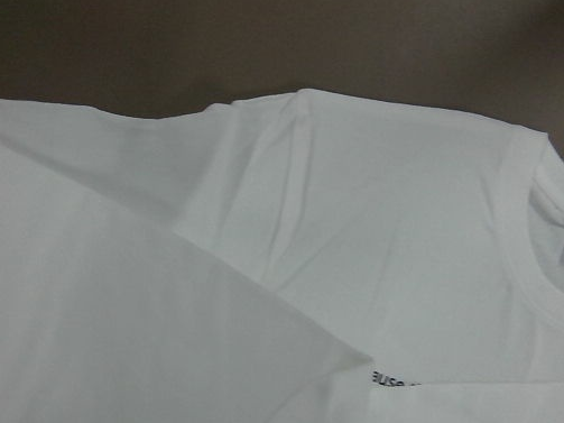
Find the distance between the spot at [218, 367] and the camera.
25 centimeters from the camera.

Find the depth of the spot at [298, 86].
Close to 32 centimeters.

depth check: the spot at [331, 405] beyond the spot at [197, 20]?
No

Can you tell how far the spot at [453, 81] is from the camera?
The depth is 35 centimeters.

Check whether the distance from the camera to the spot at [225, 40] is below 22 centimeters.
No

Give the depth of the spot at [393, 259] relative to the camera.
33 centimeters from the camera.

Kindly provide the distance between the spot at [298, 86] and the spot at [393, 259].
It's about 12 centimeters.

